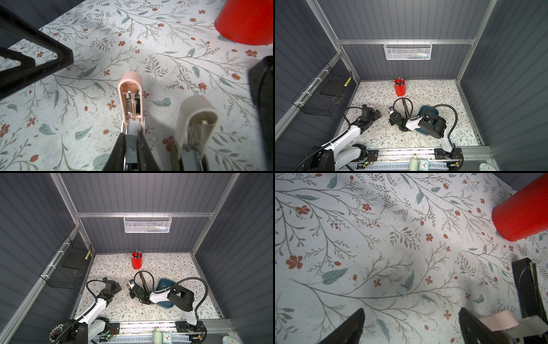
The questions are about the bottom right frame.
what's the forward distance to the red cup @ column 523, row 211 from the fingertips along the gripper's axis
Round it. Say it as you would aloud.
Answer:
sixteen centimetres
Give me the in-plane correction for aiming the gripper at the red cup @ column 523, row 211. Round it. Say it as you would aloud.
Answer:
right: twenty-four centimetres / up: eight centimetres
